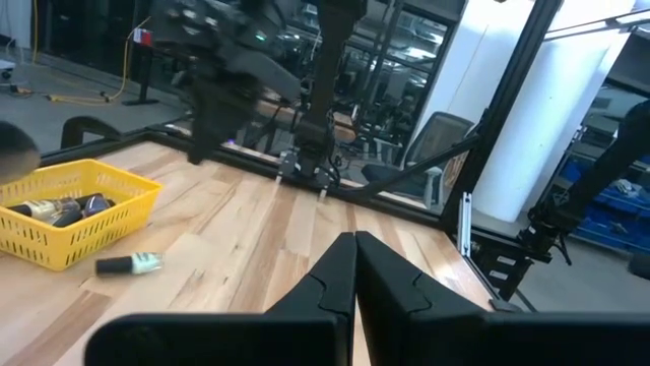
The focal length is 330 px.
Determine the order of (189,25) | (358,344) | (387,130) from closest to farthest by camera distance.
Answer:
(189,25) < (358,344) < (387,130)

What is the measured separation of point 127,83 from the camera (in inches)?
151.58

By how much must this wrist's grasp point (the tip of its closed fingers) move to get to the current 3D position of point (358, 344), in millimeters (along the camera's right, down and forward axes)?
(23, 152, 246)

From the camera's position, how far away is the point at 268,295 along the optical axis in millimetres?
385

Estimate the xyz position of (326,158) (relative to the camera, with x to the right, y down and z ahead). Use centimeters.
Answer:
(-0.2, -6.5, 76.6)

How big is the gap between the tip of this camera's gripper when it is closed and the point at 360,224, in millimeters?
564

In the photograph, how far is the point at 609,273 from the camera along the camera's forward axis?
3346 mm

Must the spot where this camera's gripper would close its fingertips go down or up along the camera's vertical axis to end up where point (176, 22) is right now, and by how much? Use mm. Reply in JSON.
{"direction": "up", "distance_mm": 157}

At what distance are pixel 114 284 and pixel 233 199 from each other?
0.278 m

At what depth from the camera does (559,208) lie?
2.444ft

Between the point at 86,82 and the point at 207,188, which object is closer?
the point at 207,188

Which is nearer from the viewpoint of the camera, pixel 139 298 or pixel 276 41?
pixel 139 298

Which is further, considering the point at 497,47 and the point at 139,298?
the point at 497,47

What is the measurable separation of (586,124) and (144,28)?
5.069 meters

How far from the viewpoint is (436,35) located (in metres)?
3.599

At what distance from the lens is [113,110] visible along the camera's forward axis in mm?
3413

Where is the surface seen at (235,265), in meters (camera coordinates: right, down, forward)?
(-0.117, 0.101, 0.416)

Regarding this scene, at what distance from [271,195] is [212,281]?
0.300 metres

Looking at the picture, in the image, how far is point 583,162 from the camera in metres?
3.698

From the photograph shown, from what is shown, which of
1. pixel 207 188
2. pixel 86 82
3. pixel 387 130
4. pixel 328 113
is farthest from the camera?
pixel 86 82

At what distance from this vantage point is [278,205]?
0.631 metres

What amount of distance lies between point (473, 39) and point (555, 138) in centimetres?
135.0

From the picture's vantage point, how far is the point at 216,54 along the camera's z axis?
29.7cm

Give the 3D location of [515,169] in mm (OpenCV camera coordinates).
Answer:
(2043, -184, 3548)

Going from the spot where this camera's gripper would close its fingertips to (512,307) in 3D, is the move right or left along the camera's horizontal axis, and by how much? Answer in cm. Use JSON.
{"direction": "right", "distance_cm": 29.5}

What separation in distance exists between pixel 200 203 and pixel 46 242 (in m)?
0.244

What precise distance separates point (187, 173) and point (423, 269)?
0.473 m
